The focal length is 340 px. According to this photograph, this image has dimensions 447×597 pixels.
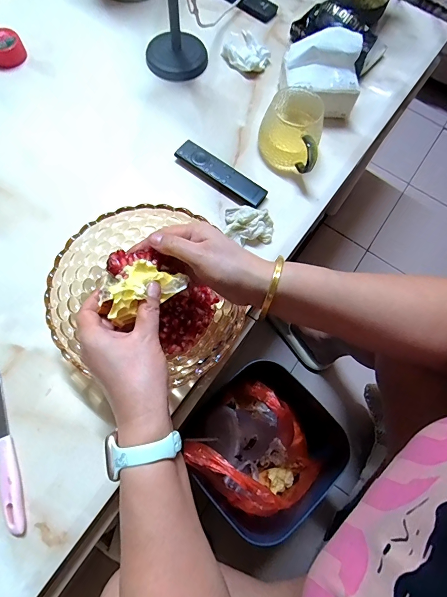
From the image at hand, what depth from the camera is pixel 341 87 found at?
21.41 inches

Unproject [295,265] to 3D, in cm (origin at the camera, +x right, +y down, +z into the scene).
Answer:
(7.2, -3.3, 34.7)

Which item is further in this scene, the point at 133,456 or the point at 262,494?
the point at 262,494

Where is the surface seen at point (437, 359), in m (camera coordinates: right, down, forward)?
(0.215, 0.061, 0.347)

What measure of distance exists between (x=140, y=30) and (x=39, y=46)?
0.623 ft

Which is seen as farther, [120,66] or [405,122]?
[405,122]

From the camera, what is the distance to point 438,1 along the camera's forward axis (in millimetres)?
984

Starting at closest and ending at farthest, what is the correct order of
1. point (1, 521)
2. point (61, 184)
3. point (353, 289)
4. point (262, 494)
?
point (353, 289) < point (1, 521) < point (262, 494) < point (61, 184)

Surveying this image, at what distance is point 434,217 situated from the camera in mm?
1125

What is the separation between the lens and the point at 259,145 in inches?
22.19

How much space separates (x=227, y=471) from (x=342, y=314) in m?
0.285

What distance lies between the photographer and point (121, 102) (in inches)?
23.40

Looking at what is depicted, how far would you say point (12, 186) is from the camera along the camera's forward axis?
0.525 metres

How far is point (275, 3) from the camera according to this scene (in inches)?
26.93

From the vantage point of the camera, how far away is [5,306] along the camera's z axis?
46.4cm

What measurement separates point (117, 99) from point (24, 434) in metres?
0.542

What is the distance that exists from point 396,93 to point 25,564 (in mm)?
889

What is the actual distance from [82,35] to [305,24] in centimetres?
41.4

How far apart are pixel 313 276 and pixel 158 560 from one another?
27.1cm

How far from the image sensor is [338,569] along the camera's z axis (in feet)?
0.812

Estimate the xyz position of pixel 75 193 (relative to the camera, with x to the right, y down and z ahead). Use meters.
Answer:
(-0.229, -0.163, 0.533)

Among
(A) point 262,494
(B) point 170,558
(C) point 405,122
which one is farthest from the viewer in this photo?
(C) point 405,122

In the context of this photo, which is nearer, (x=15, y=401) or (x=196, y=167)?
(x=15, y=401)
